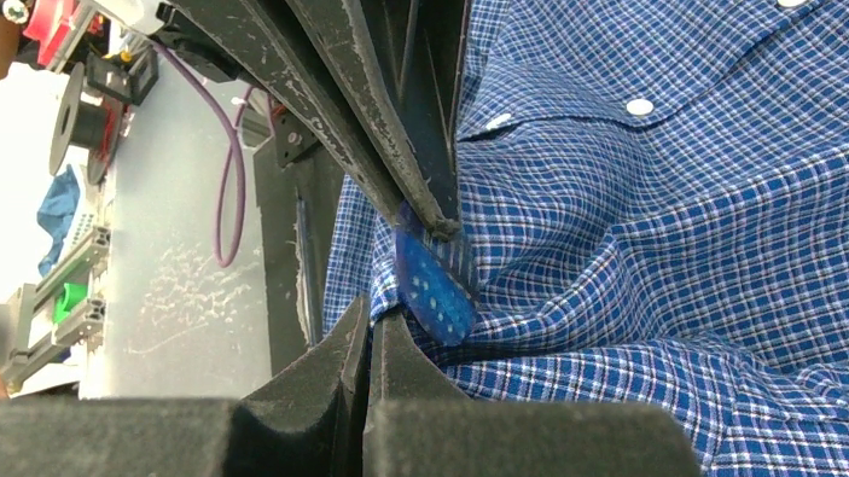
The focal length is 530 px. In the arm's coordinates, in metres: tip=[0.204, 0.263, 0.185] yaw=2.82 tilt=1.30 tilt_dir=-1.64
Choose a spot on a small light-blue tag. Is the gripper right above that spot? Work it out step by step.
Small light-blue tag: at (435, 296)
Where the gripper would land: (603, 363)
Error right in the image ~ 0.018 m (as if seen from straight overhead; perspective puts the point's pixel left of the landing spot)
Error up in the image ~ 0.002 m
Image right, in the arm's axes = (cos(yaw), sin(yaw)) = (cos(2.82), sin(2.82)) = (-0.949, 0.316)
Image up, in the arm's axes = (-sin(yaw), cos(yaw)) = (-0.316, -0.949)
Move = error right * image right + error up * image up = 0.018 * (-0.949, 0.316) + 0.002 * (-0.316, -0.949) = (-0.018, 0.004) m
Target = tip + move = (0.204, 0.263) + (-0.018, 0.004) = (0.186, 0.267) m
Distance to move = sqrt((-0.018)**2 + 0.004**2) = 0.018 m
Lined up (within 0.02 m)? 0.018 < 0.02, so yes
